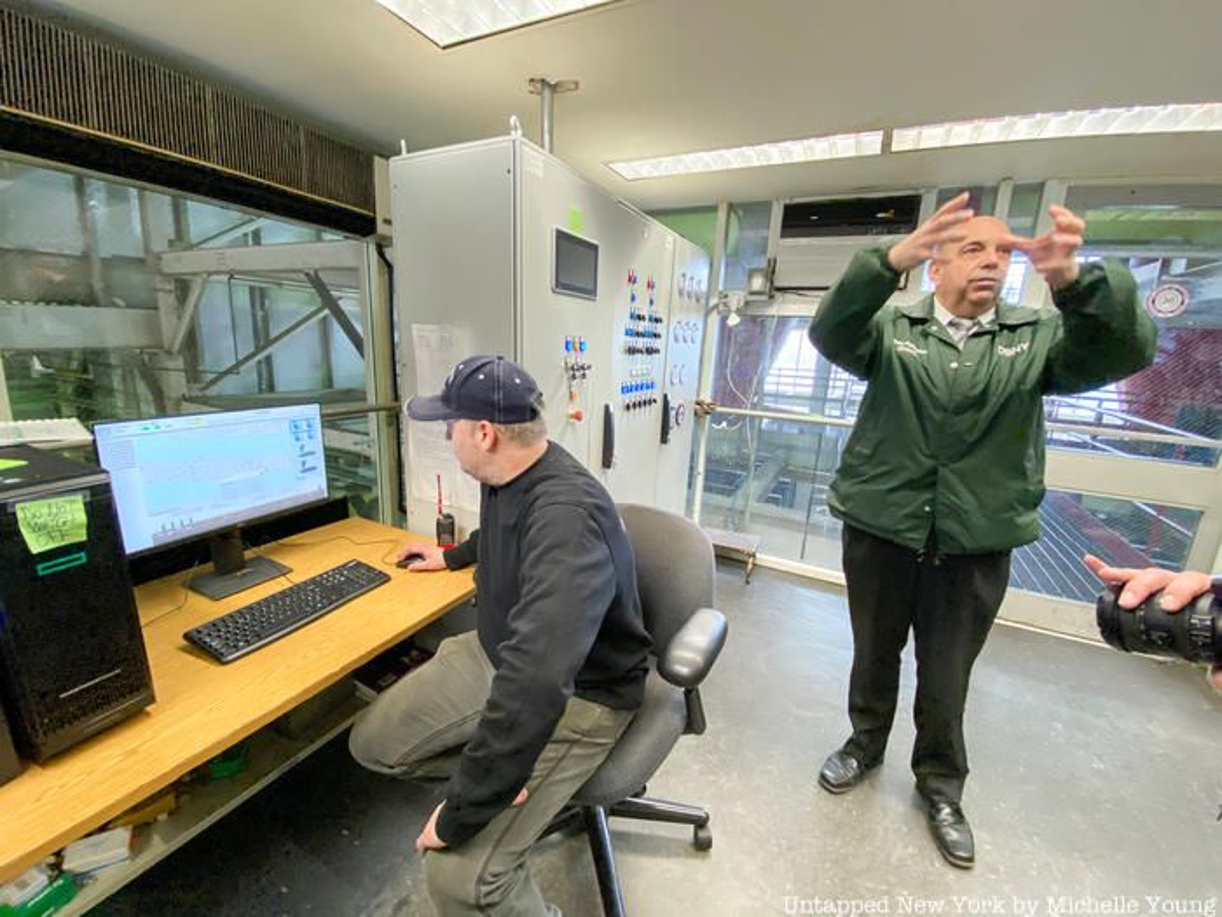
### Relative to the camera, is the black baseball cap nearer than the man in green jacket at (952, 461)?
yes

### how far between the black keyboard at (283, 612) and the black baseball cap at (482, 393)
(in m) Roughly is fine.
0.7 metres

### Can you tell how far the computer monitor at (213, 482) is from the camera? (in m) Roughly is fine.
1.4 metres

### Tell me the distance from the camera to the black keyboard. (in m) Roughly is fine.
1.3 metres

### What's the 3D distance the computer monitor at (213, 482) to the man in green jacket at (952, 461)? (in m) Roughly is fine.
1.7 metres

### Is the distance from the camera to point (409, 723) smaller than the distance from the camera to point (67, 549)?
no

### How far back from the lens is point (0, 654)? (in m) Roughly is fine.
0.9 metres

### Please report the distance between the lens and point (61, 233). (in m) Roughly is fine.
1.8 metres

